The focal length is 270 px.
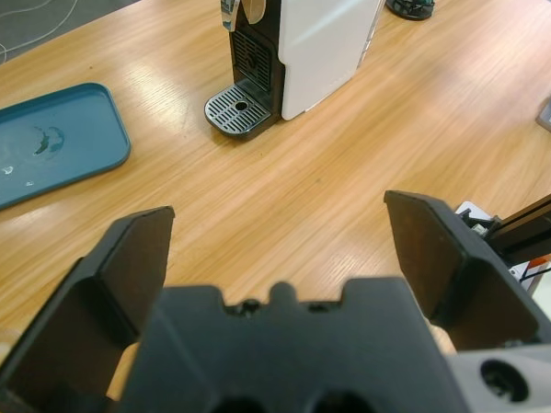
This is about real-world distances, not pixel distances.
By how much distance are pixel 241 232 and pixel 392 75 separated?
404 mm

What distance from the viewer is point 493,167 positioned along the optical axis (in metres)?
0.429

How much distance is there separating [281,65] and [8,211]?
1.285 feet

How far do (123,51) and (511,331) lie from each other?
2.015 ft

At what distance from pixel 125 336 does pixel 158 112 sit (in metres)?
0.422

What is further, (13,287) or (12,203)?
(12,203)

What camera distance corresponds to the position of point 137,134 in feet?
1.356

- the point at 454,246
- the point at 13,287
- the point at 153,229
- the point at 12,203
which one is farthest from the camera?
the point at 12,203

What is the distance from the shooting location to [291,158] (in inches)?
16.26

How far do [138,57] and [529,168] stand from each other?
672 millimetres

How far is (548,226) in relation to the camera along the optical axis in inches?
10.05

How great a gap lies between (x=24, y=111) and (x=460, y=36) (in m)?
0.811

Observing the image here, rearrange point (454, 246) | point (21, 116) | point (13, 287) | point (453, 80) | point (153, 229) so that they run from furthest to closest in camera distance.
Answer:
point (453, 80) → point (21, 116) → point (13, 287) → point (153, 229) → point (454, 246)

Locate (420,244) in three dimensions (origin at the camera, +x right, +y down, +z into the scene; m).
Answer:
(0.048, 0.013, 0.090)

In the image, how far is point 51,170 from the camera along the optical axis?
37.2cm

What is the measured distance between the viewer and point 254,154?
41.2cm

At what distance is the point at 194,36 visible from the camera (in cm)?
52.5

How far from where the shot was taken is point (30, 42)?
1.605 m

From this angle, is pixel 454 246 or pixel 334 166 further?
pixel 334 166

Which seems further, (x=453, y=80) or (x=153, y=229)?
(x=453, y=80)

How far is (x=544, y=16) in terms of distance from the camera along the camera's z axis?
671 millimetres

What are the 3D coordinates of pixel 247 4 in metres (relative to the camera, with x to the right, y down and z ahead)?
(-0.029, -0.210, 0.299)

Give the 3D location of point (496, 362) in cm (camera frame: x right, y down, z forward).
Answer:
(3.9, 2.7, 4.5)
